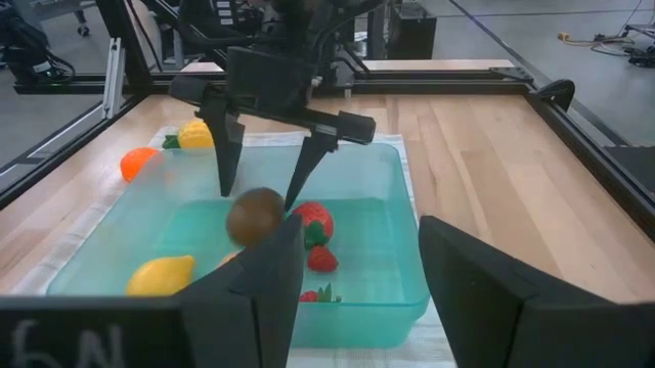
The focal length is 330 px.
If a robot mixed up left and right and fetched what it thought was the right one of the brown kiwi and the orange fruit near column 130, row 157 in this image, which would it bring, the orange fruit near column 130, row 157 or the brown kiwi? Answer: the orange fruit
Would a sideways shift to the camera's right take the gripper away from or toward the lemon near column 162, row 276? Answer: away from
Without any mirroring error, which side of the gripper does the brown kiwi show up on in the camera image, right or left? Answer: left
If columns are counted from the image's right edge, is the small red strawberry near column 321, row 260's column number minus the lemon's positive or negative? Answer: negative
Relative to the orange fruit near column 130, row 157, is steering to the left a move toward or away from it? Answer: toward
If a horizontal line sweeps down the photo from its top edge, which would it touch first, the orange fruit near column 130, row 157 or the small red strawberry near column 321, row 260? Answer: the orange fruit
